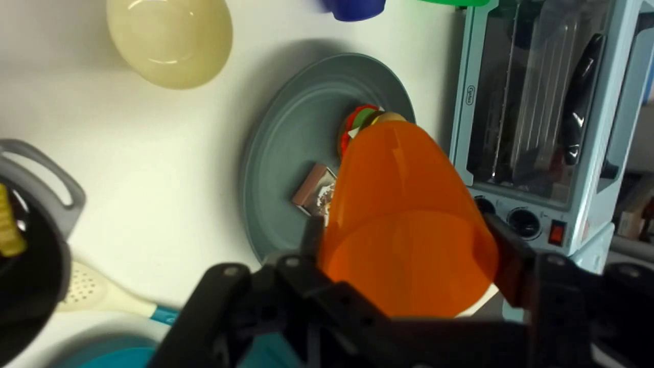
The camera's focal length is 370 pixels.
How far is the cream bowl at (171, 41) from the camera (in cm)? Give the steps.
Real size: about 7.6 cm
Edge pixels: (114, 44), (231, 44)
Size in the image = 231 - 114 = 117 px
Distance from the camera = focal length * real size / size in the image = 370 * 7.6 / 117 = 24.0 cm
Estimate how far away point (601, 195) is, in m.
0.470
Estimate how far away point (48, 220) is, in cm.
18.0
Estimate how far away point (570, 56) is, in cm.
41.6
